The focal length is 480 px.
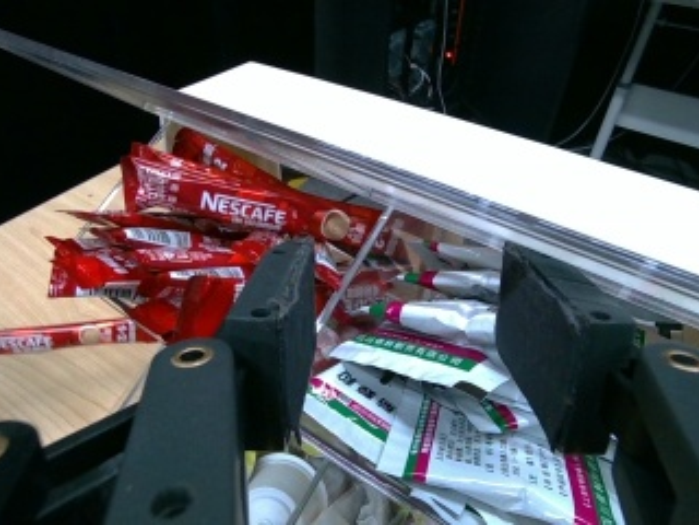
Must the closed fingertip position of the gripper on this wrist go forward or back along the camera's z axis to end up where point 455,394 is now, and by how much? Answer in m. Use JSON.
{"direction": "forward", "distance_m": 0.062}

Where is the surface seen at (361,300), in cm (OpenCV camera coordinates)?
(0.5, 1.6, 19.3)

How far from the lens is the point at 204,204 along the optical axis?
0.707 feet

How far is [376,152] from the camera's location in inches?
7.77

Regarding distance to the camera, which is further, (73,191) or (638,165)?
(638,165)

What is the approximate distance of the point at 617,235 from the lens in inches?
6.14

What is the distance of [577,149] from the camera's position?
1.795 meters

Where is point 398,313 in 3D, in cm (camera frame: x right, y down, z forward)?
(1.9, 2.0, 18.2)

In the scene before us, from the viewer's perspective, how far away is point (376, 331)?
0.192 m

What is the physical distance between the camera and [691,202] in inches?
6.74

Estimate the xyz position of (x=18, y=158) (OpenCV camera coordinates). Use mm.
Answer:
(-644, -202, 942)

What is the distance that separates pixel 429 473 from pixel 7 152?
1068 millimetres

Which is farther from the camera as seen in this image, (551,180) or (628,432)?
(551,180)

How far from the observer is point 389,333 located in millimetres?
189

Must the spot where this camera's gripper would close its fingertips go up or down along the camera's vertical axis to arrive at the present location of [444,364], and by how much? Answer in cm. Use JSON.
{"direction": "down", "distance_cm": 2.6}

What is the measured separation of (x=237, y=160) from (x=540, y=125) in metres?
1.511

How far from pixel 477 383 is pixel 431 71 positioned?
1.868m

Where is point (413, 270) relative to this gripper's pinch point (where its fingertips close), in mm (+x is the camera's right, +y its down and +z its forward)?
(15, -5, 98)

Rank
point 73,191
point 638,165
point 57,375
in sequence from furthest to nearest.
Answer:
point 638,165 > point 73,191 > point 57,375

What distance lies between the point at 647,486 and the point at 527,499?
8.1cm

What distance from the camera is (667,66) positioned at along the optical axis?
1550 millimetres

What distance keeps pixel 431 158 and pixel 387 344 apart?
7.7cm

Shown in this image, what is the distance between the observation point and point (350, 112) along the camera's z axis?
22.4 cm

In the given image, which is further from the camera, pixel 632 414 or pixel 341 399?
pixel 341 399

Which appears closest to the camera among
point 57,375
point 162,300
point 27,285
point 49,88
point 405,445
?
point 405,445

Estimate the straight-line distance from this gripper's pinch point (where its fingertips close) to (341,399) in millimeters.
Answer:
73

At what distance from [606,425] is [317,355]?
0.428 ft
